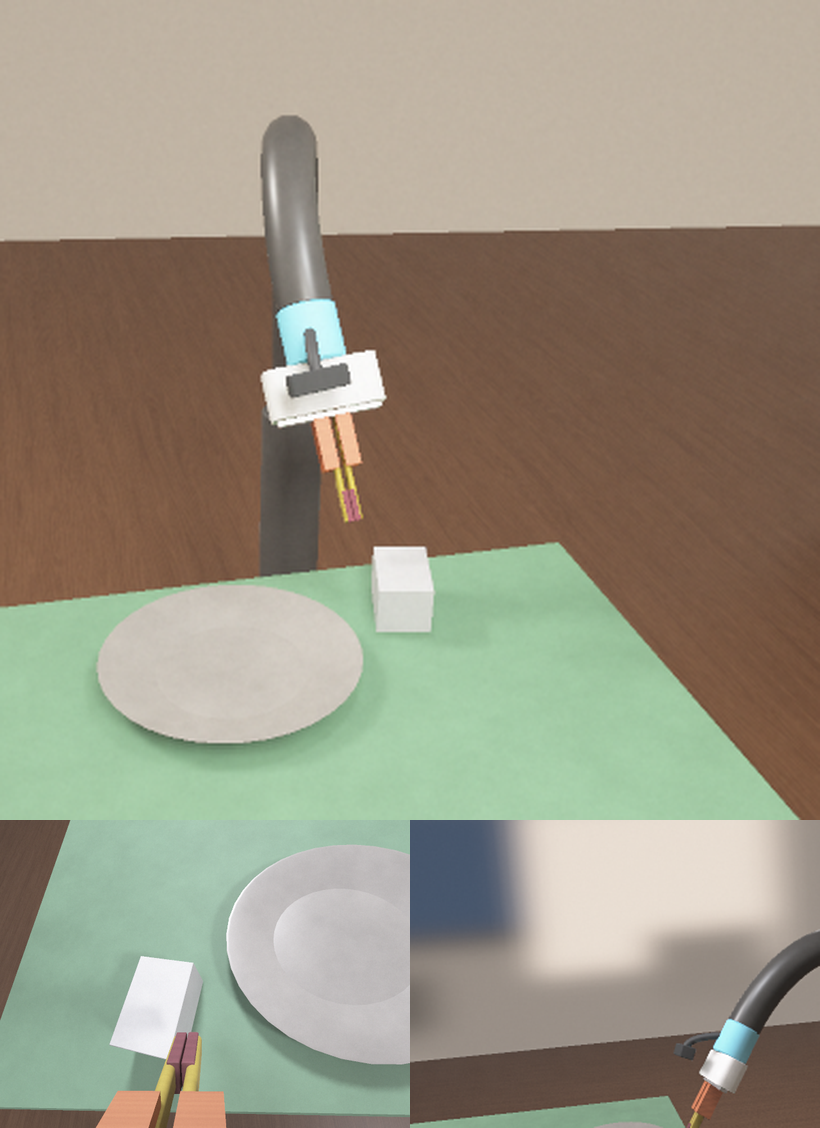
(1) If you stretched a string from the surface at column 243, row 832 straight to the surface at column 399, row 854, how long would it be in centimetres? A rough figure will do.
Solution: 21
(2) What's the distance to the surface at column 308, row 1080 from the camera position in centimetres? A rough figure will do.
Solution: 20
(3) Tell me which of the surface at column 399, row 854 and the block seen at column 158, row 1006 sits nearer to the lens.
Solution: block seen at column 158, row 1006
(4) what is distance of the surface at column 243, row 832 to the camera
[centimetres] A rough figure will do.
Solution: 34
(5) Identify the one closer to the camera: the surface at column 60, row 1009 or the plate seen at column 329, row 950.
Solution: plate seen at column 329, row 950
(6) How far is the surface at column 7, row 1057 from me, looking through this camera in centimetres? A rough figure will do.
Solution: 27
